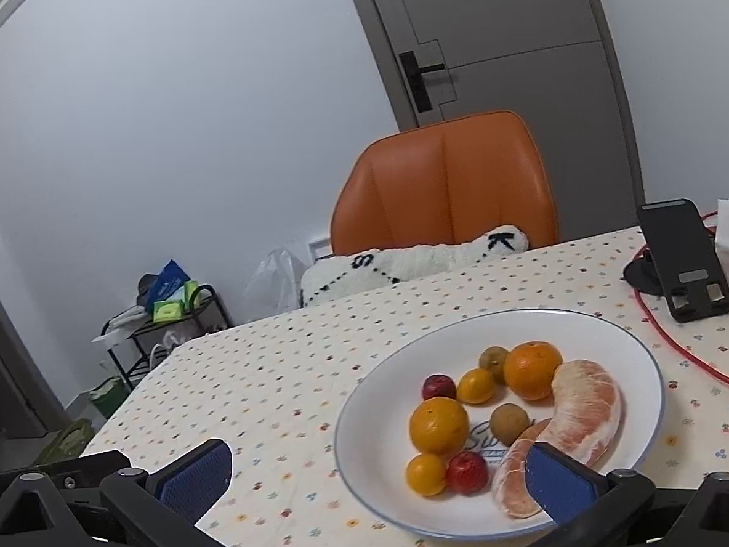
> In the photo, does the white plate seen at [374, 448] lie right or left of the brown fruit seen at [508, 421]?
Left.
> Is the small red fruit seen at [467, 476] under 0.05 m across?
Yes.
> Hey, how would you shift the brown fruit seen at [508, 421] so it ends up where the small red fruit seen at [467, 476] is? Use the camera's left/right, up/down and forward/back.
0.029 m to the left; 0.027 m down; 0.021 m back.
